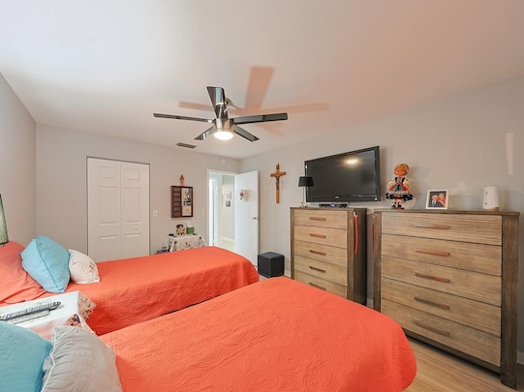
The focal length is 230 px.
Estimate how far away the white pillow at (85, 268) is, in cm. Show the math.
Opposite edges: (77, 250), (77, 283)
Actual size ≈ 30.7 cm
Size in the image = 283 - 250 = 33 px
Distance from the camera = focal length * actual size / size in the image = 230 * 30.7 / 33 = 214.0 cm
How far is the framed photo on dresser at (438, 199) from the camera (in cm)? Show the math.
Opposite edges: (426, 199), (448, 199)
Actual size ≈ 21.9 cm
Size in the image = 448 - 426 = 22 px
Distance from the camera = focal length * actual size / size in the image = 230 * 21.9 / 22 = 229.0 cm
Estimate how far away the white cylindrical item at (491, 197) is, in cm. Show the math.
Opposite edges: (490, 186), (490, 210)
Actual size ≈ 20.8 cm
Size in the image = 210 - 186 = 24 px
Distance from the camera = focal length * actual size / size in the image = 230 * 20.8 / 24 = 199.3 cm
